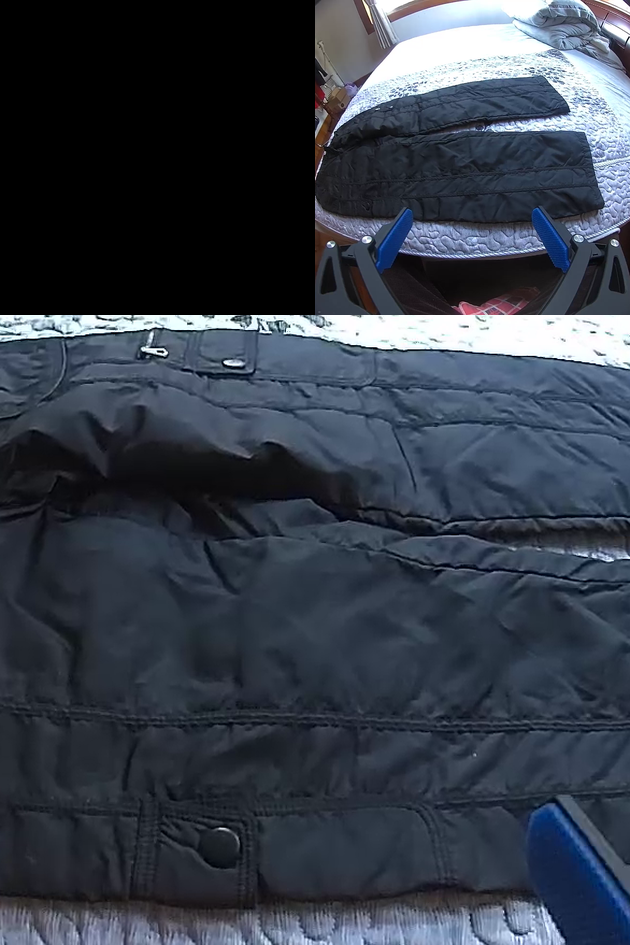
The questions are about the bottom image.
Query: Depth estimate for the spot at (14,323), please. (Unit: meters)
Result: 0.532 m
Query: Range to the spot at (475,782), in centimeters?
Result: 31.8 cm
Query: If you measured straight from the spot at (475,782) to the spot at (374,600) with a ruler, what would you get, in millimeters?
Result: 107 mm
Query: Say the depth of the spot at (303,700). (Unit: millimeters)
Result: 320 mm
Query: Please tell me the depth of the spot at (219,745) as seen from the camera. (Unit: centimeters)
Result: 31.0 cm
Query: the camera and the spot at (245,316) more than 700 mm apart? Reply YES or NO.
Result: NO
